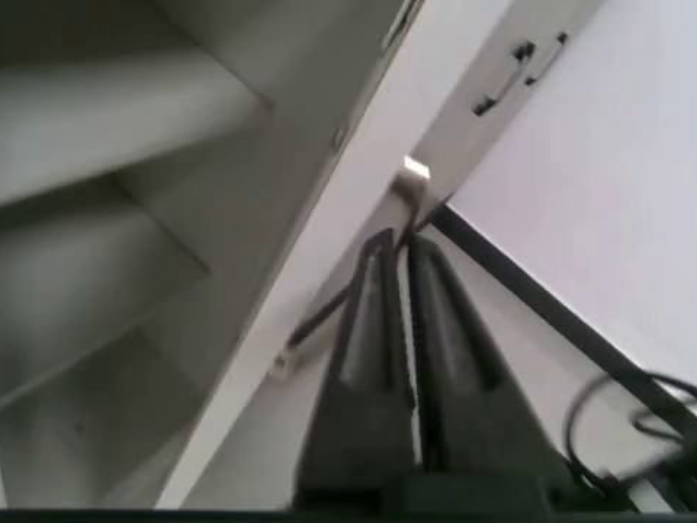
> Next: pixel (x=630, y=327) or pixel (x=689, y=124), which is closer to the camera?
Of pixel (x=630, y=327) and pixel (x=689, y=124), the lower depth value goes to pixel (x=689, y=124).
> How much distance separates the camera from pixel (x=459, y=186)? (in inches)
The camera is separated from pixel (x=459, y=186) by 43.9 inches.
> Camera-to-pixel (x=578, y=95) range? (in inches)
The depth of pixel (x=578, y=95) is 36.9 inches.
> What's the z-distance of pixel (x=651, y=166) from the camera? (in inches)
Along the camera's viewing axis, pixel (x=651, y=166) is 36.3 inches out.
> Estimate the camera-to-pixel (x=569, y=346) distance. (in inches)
Along the camera's viewing axis, pixel (x=569, y=346) is 46.4 inches out.
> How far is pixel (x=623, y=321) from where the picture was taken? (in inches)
The z-distance from the camera to pixel (x=623, y=321) is 42.2 inches.
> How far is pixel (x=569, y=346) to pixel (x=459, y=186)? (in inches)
Pixel (x=569, y=346) and pixel (x=459, y=186) sit about 19.5 inches from each other.
